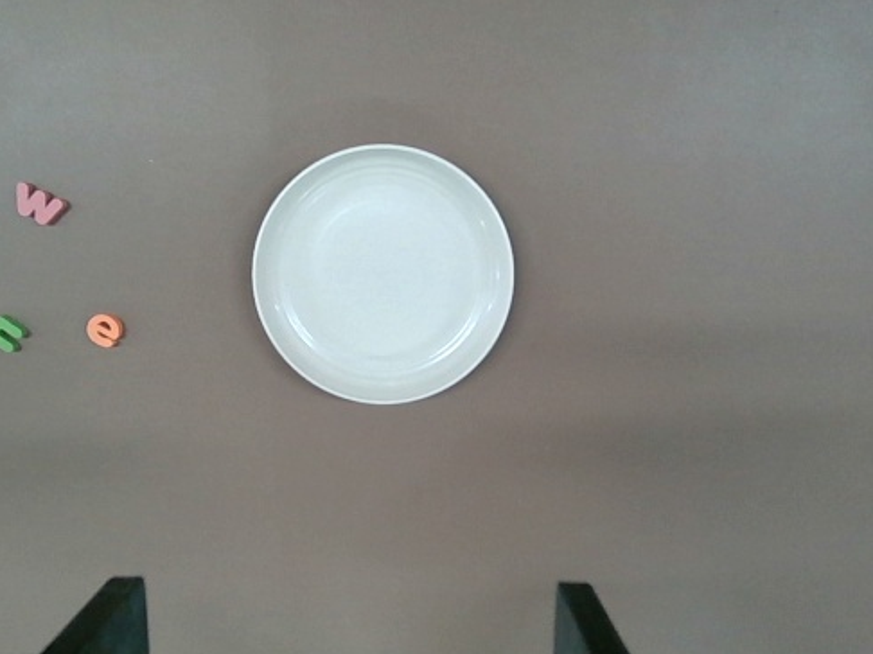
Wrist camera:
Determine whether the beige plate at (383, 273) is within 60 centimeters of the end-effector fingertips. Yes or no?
yes
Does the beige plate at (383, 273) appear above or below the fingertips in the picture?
above
